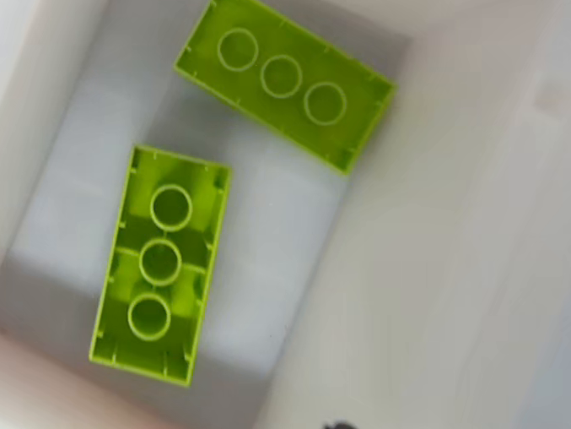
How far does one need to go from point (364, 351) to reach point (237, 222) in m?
0.064

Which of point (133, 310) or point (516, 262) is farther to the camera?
point (133, 310)

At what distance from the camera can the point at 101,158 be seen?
7.45 inches

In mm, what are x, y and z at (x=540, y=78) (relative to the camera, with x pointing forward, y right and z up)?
(135, 49, 27)

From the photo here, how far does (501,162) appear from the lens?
0.135 m

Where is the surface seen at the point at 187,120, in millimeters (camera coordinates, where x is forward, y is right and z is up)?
(195, -34, 30)

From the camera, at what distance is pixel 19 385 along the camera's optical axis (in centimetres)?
16.8

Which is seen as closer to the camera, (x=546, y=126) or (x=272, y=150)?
(x=546, y=126)

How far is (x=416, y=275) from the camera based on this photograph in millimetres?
146

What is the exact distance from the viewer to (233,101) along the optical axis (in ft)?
0.604

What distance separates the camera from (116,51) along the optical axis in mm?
186

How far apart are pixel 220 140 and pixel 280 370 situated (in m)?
0.074

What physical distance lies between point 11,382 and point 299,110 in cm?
12.0

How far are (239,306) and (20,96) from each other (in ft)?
0.353

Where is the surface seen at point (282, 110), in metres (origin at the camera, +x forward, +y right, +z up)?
(0.190, -0.002, 0.031)

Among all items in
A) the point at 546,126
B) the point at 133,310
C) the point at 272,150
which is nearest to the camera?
the point at 546,126

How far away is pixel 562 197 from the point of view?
0.138 metres

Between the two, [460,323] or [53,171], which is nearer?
[460,323]

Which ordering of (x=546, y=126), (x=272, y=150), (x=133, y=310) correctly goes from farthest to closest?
(x=272, y=150) > (x=133, y=310) > (x=546, y=126)

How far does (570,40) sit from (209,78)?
9.3 cm

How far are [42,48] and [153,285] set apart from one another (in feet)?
0.268

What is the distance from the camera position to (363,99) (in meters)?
0.194

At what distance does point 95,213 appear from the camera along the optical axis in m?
0.191
